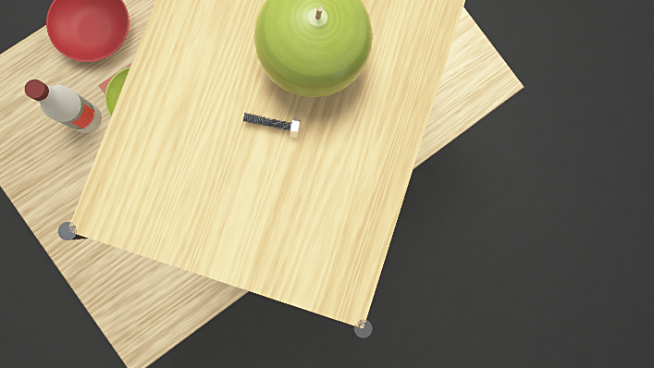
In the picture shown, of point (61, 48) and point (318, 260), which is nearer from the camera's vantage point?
point (318, 260)

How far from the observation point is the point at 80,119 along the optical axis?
3.096 feet

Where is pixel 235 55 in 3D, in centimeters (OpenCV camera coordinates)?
(-5.2, -7.3, 30.0)

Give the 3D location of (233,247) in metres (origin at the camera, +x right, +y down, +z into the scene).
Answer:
(-0.051, 0.035, 0.292)

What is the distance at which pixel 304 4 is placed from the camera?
249 millimetres

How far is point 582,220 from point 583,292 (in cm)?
25.3

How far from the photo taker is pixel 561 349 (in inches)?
74.91

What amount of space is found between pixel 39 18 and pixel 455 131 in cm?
150.8

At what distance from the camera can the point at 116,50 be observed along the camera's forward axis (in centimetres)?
100.6

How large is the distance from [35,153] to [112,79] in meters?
0.21

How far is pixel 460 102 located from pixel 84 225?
94.2cm

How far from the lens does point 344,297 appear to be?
297mm

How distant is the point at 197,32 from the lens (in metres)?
0.30

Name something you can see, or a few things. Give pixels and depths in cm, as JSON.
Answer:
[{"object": "bottle", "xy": [65, 105], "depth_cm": 87.5}, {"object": "bolt", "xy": [273, 123], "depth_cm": 29.3}, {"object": "bowl", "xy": [88, 22], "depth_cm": 104.2}]

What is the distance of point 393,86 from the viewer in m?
0.31

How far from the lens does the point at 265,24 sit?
0.26 meters

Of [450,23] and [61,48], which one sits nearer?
[450,23]
